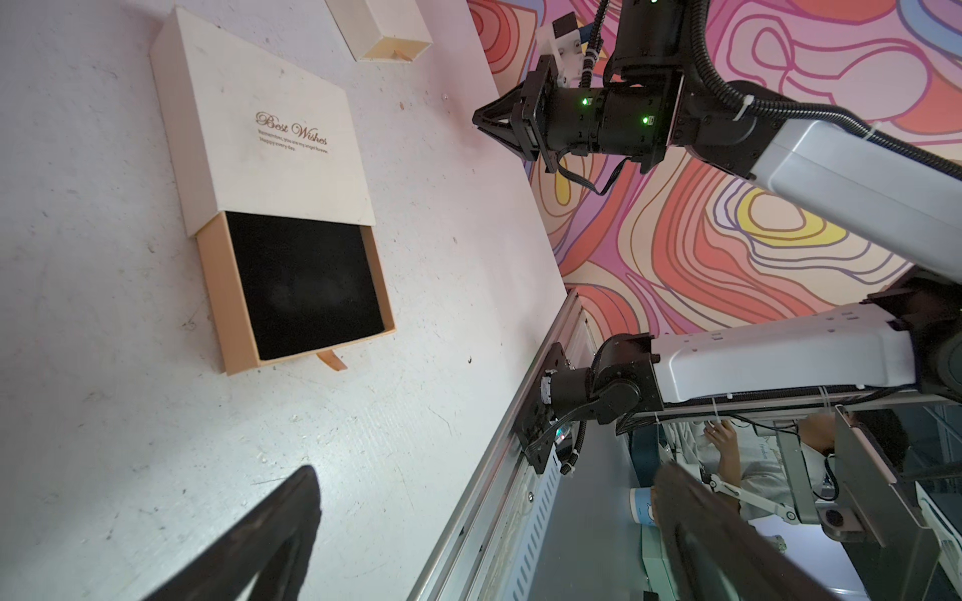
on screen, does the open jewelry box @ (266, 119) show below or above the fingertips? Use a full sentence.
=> The open jewelry box @ (266, 119) appears above the fingertips in the picture.
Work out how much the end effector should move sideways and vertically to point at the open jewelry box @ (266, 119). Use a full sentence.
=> In the plane normal to the approach direction, the tool must move to align with the open jewelry box @ (266, 119) by 4.5 inches to the left and 3.4 inches up.
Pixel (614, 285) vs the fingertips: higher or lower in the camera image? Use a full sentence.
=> Pixel (614, 285) is higher in the camera image.
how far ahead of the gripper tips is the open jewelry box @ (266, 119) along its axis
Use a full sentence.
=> Moving straight along its axis, the tool tip reaches the level of the open jewelry box @ (266, 119) after 5.3 inches.
